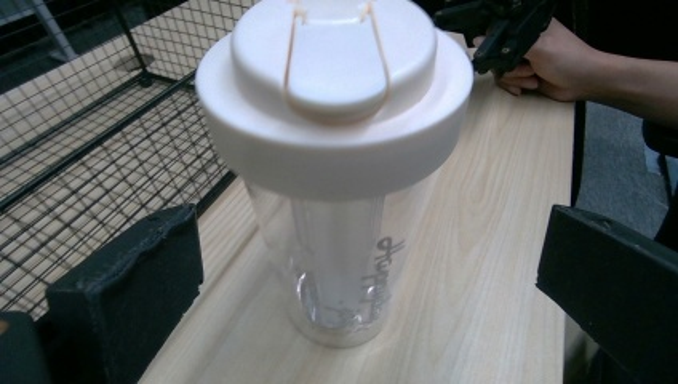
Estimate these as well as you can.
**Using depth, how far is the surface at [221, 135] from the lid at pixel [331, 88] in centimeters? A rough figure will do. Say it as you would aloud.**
Three centimetres

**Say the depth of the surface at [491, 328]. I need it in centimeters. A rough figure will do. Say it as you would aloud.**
Twenty-two centimetres

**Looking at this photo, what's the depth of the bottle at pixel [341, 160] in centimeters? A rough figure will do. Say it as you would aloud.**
Nine centimetres

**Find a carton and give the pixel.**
Not in view

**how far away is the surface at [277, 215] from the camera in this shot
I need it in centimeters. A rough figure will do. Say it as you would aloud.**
Twelve centimetres

